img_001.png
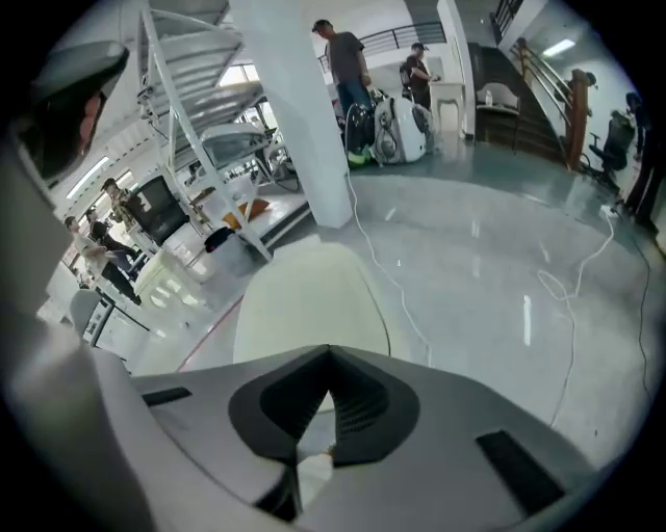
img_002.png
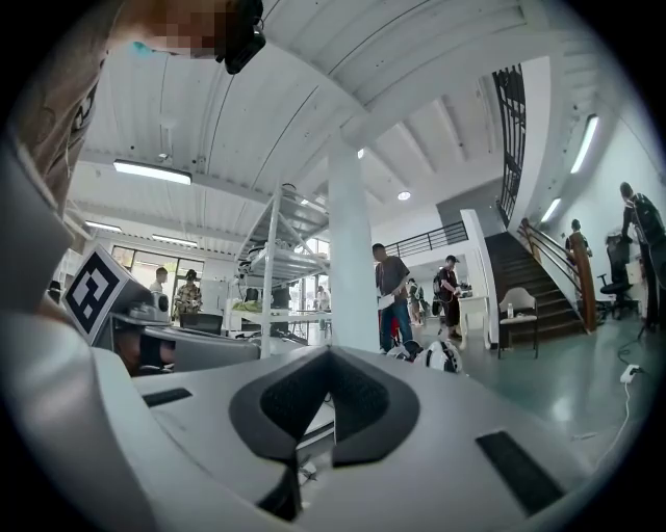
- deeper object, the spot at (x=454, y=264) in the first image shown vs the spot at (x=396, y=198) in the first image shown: spot at (x=396, y=198) in the first image shown
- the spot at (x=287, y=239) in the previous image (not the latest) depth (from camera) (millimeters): 1053
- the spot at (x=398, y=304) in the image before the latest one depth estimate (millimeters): 545
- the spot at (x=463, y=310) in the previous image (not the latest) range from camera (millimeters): 445
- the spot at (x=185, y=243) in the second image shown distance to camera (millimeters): 2926
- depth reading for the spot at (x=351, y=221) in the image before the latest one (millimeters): 992
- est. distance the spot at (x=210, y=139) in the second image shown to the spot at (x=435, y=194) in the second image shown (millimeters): 6588
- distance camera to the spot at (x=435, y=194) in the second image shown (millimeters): 4964
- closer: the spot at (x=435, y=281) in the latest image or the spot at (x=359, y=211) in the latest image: spot at (x=359, y=211) in the latest image
